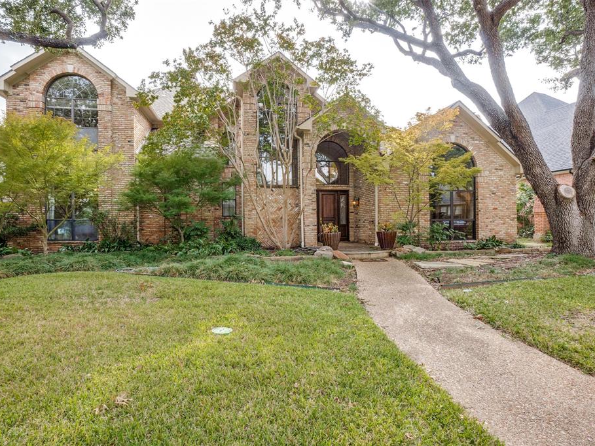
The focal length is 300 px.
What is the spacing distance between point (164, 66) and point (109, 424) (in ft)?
28.3

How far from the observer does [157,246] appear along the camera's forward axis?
930 cm

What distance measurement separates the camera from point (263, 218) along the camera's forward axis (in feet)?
32.0

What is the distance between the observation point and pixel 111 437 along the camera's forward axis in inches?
69.2

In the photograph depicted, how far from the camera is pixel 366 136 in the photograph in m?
9.14

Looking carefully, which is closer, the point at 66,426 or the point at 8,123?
the point at 66,426

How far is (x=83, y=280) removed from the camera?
17.8ft

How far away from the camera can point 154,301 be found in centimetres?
436

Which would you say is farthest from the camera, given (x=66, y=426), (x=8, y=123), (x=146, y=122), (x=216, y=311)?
(x=146, y=122)

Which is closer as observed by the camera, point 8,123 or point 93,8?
point 93,8

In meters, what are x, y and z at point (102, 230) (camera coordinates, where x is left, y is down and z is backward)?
(6.32, 0.24, -9.61)

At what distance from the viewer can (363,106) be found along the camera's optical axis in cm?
874

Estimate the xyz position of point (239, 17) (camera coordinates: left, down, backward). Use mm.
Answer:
(1497, -5344, -7717)

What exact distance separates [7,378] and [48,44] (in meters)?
4.55

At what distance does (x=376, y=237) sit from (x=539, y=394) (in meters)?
8.40

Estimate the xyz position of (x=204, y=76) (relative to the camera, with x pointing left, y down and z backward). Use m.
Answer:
(2.60, -4.10, -8.30)

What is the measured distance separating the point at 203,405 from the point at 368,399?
1153 mm

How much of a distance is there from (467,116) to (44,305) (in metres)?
13.1

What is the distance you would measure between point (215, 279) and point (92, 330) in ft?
9.06

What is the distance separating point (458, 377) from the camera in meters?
2.49

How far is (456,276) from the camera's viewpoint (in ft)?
20.0

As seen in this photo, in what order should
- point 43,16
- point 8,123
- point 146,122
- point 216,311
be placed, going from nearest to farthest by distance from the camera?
point 216,311, point 43,16, point 8,123, point 146,122

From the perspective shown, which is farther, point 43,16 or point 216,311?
point 43,16
